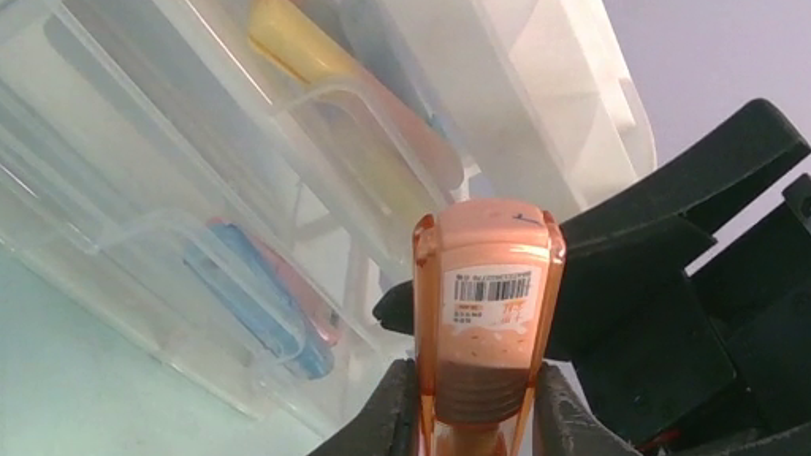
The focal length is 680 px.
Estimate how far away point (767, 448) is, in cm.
14.7
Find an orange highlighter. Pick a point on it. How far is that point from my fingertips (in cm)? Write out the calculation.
Where the fingertips would meet: pixel (487, 382), depth ≈ 14.9 cm
Orange highlighter: pixel (488, 247), depth ≈ 11.3 cm
Forward = object depth − fingertip depth = 11.3 − 14.9 = -3.6 cm
Right of the fingertips ≈ 0.1 cm
Down from the fingertips ≈ -2.7 cm
Straight-line distance = √(forward² + right² + down²) = √((-3.6)² + 0.1² + (-2.7)²) = 4.5 cm
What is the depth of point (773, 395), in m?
0.176
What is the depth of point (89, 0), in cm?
23.3
